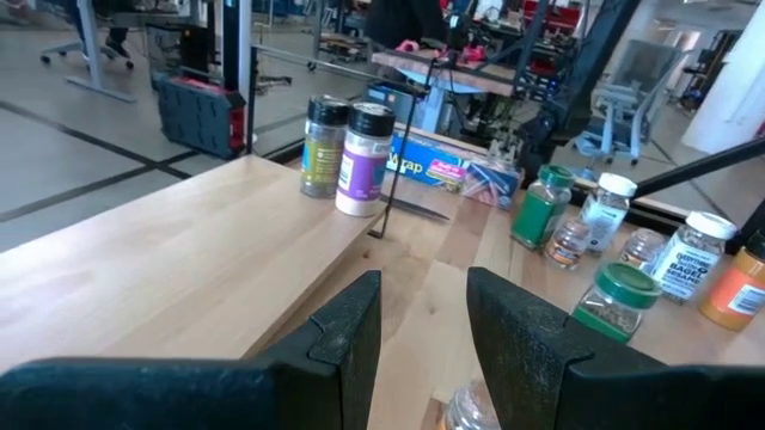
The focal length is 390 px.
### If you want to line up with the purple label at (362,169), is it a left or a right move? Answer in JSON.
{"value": "left"}

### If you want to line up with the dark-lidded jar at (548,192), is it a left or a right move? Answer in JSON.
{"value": "right"}

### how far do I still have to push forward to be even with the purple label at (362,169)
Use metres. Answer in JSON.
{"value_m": 0.286}

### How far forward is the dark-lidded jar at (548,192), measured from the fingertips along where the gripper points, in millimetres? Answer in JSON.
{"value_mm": 364}

